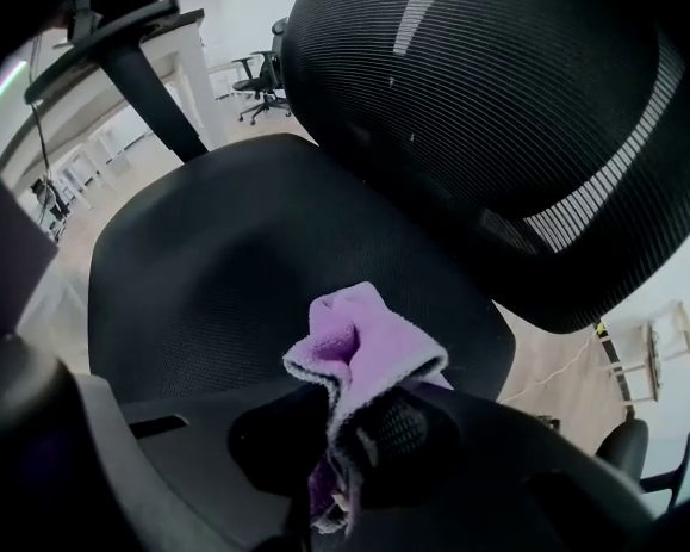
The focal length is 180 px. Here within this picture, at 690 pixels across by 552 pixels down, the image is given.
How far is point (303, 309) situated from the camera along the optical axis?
0.135m

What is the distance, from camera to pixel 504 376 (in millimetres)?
109

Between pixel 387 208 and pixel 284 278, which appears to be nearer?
pixel 284 278

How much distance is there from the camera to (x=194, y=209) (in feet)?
0.580

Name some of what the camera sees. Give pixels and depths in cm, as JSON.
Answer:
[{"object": "soft purple cloth", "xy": [356, 339], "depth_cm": 10.0}]

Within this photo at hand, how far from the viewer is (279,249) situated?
0.161 metres

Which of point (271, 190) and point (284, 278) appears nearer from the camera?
point (284, 278)

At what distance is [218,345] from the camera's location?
0.118 metres

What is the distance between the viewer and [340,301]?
119 millimetres

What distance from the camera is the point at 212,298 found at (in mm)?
134

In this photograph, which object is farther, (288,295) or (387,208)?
(387,208)

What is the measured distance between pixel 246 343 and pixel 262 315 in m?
0.025

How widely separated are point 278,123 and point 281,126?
14.2 cm

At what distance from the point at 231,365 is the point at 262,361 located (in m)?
0.025

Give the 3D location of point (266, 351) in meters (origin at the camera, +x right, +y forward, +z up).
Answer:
(-0.057, 0.118, -0.053)

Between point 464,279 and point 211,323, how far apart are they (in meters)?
0.231

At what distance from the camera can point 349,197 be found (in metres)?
0.210

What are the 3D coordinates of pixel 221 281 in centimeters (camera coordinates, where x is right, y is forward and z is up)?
(-10.8, 14.1, -0.5)
